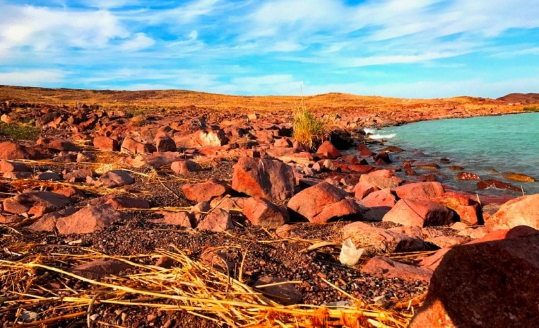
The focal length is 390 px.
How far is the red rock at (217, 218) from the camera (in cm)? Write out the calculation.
Edges: (197, 226), (233, 227)
True size ≈ 32.8 cm
Apparent size = √((233 - 197)² + (227 - 226)²) = 36 px
Distance from the camera = focal length × true size / apparent size = 390 × 32.8 / 36 = 355.3 cm
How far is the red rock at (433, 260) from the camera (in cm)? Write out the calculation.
Edges: (420, 267), (451, 247)
True size ≈ 26.1 cm
Apparent size = √((451 - 420)² + (267 - 247)²) = 37 px
Distance from the camera = focal length × true size / apparent size = 390 × 26.1 / 37 = 275.1 cm
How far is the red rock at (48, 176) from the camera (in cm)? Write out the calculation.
Edges: (34, 177), (60, 178)
True size ≈ 35.9 cm
Apparent size = √((60 - 34)² + (178 - 177)²) = 26 px
Distance from the camera = focal length × true size / apparent size = 390 × 35.9 / 26 = 538.5 cm
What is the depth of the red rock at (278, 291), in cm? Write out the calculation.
Edges: (257, 279), (302, 300)
True size ≈ 27.9 cm
Apparent size = √((302 - 257)² + (300 - 279)²) = 50 px
Distance from the camera = focal length × true size / apparent size = 390 × 27.9 / 50 = 217.6 cm
